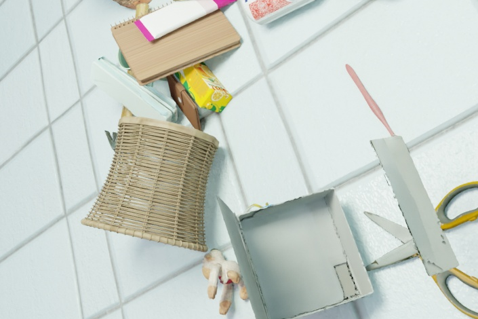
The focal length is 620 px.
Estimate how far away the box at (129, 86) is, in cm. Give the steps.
Edge pixels: (92, 67), (177, 120)
Real span parallel to the image plane ≈ 20.2 cm
Span in the image = √((177 − 92)² + (120 − 67)²) = 100 px
Distance = focal length × real span ÷ span in the image = 620 × 20.2 ÷ 100 = 125.2 cm
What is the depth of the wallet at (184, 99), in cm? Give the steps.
Edge pixels: (166, 77), (201, 129)
Real span parallel to the image plane ≈ 12.3 cm
Span in the image = √((201 − 166)² + (129 − 77)²) = 63 px
Distance = focal length × real span ÷ span in the image = 620 × 12.3 ÷ 63 = 121.0 cm
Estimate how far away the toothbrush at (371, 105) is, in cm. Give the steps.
Edge pixels: (345, 64), (394, 137)
Real span parallel to the image plane ≈ 13.6 cm
Span in the image = √((394 − 345)² + (137 − 64)²) = 88 px
Distance = focal length × real span ÷ span in the image = 620 × 13.6 ÷ 88 = 95.8 cm
